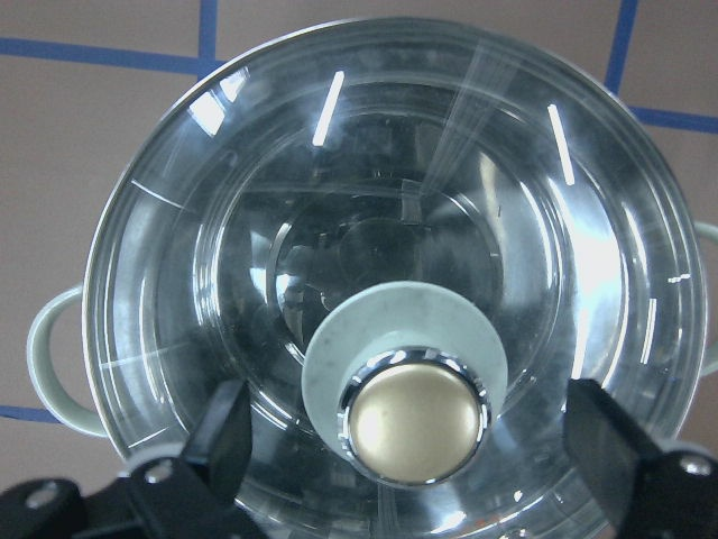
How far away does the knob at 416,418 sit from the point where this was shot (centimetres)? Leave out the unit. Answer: 14.6
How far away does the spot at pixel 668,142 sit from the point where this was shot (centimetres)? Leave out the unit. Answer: 32.0
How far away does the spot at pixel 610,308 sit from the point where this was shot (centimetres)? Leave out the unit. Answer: 21.9
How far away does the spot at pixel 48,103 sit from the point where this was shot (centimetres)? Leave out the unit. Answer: 31.2
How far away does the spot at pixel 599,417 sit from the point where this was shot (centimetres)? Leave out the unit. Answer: 12.1
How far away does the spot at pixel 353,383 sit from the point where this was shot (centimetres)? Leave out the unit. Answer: 14.8
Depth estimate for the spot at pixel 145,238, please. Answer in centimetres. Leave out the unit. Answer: 20.3
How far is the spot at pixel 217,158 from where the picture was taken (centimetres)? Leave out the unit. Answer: 20.8
